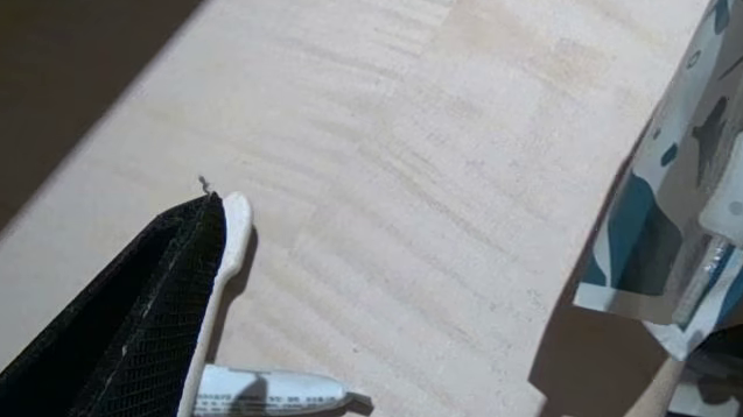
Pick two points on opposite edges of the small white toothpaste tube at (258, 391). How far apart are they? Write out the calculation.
True span ≈ 4.1 cm
Opposite edges: (197, 391), (350, 391)
Span in pixels = 350 - 197 = 153 px
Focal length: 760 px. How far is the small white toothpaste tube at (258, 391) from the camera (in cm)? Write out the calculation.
Distance = focal length * true span / span in pixels = 760 * 4.1 / 153 = 20.4 cm
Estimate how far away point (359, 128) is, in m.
0.26
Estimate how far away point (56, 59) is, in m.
0.26
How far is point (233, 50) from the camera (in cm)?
26.4
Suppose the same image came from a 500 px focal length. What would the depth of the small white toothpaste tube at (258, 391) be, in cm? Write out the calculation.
Distance = focal length * true span / span in pixels = 500 * 4.1 / 153 = 13.4 cm
